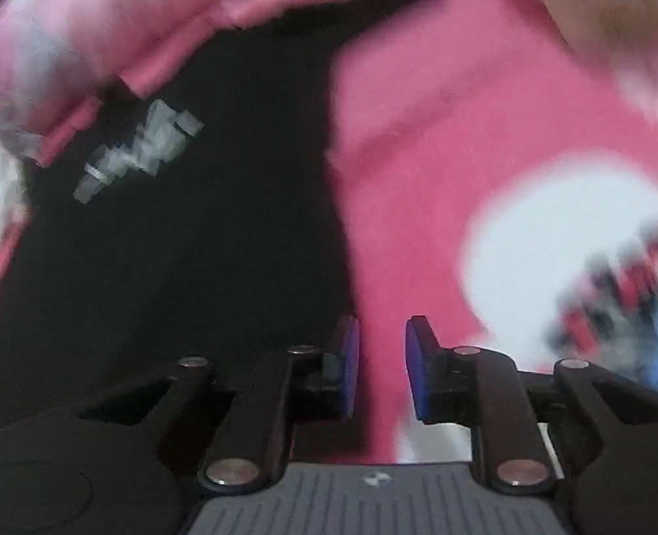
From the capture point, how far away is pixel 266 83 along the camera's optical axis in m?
0.453

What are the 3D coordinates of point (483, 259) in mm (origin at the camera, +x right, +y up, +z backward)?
(74, 3, -228)

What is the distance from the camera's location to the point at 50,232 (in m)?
0.503

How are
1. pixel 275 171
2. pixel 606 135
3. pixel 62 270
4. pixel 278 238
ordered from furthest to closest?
pixel 62 270, pixel 275 171, pixel 278 238, pixel 606 135

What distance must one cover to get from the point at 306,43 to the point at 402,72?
148 millimetres

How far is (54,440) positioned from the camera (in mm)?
62

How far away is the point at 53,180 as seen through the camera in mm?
602

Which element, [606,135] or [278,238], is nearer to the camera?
[606,135]

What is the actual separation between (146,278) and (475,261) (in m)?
0.236

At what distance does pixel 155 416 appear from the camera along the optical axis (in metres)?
0.073

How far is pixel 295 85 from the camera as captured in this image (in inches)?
16.58

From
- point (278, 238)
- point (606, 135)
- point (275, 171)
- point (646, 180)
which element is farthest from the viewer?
point (275, 171)

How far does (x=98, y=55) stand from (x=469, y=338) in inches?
29.98

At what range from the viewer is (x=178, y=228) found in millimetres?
367

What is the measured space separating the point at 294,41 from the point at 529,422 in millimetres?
496

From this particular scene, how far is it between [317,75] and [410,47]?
86 mm

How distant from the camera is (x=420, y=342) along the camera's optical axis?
113 mm

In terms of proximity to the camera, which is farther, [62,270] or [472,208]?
[62,270]

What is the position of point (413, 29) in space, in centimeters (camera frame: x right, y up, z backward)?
(7.5, 21.7, -40.9)

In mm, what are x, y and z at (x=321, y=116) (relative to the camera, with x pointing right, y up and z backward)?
(-7, 115, -364)

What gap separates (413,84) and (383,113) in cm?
3.8

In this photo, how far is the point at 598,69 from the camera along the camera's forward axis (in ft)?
0.868

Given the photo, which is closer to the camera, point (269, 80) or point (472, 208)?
point (472, 208)
